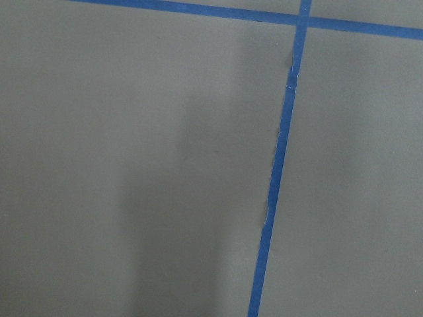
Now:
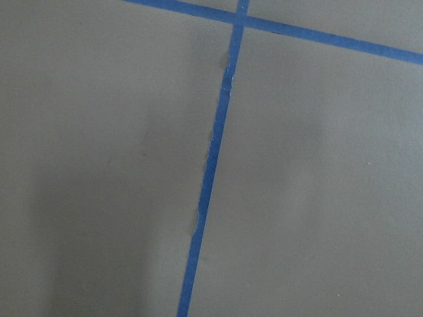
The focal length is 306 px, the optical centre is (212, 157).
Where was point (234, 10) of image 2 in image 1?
[297, 13]
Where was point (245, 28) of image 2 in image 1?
[308, 28]
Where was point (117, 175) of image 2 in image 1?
[193, 171]
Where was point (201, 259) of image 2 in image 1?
[271, 250]
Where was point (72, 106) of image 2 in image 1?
[152, 111]
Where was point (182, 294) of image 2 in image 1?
[254, 283]
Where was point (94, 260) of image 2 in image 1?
[174, 249]
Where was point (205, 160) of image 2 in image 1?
[273, 156]
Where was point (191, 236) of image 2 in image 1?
[261, 227]
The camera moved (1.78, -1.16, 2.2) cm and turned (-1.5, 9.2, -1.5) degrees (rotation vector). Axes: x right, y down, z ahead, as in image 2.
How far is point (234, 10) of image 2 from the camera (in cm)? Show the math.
Same point in image 1: (297, 13)
Lens distortion: small
Without the rotation = (297, 13) rotated by (1.5, -9.2, 1.5) degrees = (250, 9)
Shift in x = 250 - 234 = 16 px
Pixels from centre = 250 - 212 = 38 px
Depth = (focal length × move right - pixels from centre × move ahead) / shift = (306 × 1.78 - 38 × 2.2) / 16 = (544.68 - 83.6) / 16 = 461.08 / 16 = 28.8 cm
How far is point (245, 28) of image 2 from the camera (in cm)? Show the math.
Same point in image 1: (308, 28)
Lens distortion: small
Without the rotation = (308, 28) rotated by (1.5, -9.2, 1.5) degrees = (260, 25)
Shift in x = 260 - 245 = 15 px
Pixels from centre = 260 - 212 = 48 px
Depth = (focal length × move right - pixels from centre × move ahead) / shift = (306 × 1.78 - 48 × 2.2) / 15 = (544.68 - 105.6) / 15 = 439.08 / 15 = 29.3 cm
